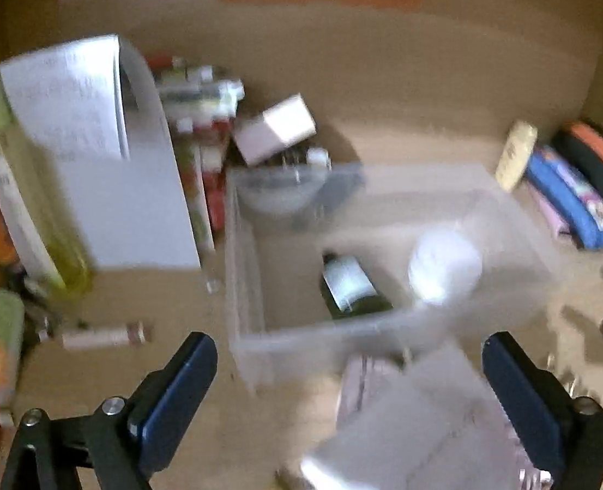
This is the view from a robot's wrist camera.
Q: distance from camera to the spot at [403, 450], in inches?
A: 4.9 in
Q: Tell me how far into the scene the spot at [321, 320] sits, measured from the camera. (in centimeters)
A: 26.5 cm
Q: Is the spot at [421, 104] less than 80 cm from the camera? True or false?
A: true
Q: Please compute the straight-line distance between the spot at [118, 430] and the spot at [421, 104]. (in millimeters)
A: 409 mm
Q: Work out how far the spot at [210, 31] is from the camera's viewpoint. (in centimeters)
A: 27.6 cm
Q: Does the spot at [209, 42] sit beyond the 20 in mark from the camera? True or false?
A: false
